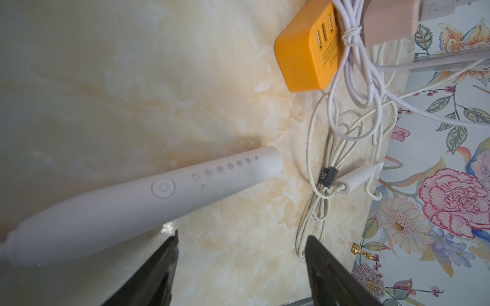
Taken left-right from the claw, the white electric toothbrush at column 133, row 201 is located 4.8 cm to the left.
The sideways and vertical offset from the gripper's axis to the orange USB charger at column 305, row 53 is 4.6 cm to the right and 9.0 cm up.
The camera sees the orange USB charger at column 305, row 53 at a depth of 12.6 cm.
From the hand camera's perspective, the white electric toothbrush at column 133, row 201 is offset from the gripper centerline by 3.5 cm up.
